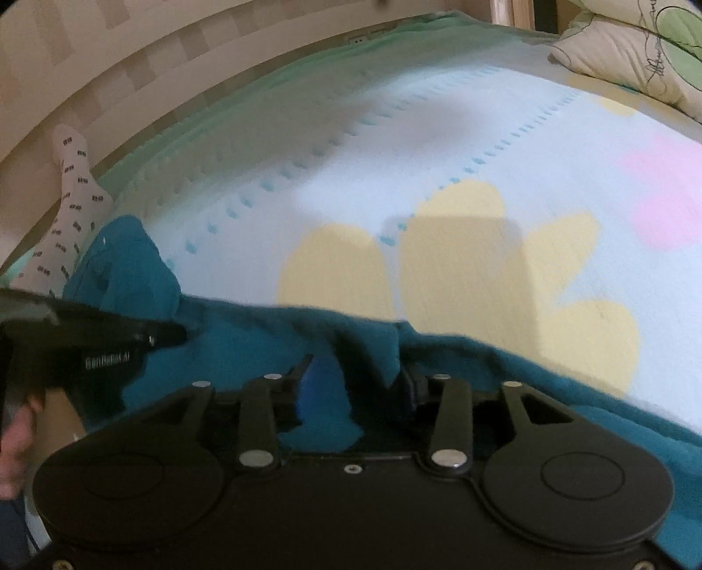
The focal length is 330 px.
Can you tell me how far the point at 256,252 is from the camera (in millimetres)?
260

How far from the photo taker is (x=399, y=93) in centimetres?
42.8

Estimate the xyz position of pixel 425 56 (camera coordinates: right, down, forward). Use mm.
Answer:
(144, -506, 550)

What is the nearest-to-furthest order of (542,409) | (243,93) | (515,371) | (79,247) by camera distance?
(542,409) → (515,371) → (79,247) → (243,93)

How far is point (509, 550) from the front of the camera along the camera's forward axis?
0.035 metres

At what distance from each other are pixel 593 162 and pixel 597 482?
33.0 cm

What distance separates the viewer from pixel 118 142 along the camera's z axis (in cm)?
48.3

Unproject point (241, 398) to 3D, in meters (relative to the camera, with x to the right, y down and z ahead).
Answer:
(-0.031, 0.028, 0.083)

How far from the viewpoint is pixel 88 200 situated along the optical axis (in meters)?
0.382

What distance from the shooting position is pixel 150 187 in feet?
1.392

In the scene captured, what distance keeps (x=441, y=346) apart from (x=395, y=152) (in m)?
0.245

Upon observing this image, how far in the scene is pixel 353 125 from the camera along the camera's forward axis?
0.382 meters

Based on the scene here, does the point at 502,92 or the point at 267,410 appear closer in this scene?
the point at 267,410

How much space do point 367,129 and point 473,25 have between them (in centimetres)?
82.0

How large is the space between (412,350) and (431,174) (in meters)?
0.197

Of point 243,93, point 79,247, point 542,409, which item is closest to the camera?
point 542,409

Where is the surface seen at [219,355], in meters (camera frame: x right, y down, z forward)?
(-0.075, 0.032, 0.167)

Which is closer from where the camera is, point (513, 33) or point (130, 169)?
point (130, 169)

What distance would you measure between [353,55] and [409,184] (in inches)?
23.36

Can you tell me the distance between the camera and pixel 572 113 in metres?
0.316

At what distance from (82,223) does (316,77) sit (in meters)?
0.517

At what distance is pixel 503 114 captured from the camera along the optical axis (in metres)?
0.335

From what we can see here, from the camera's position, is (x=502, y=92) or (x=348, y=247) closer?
(x=348, y=247)
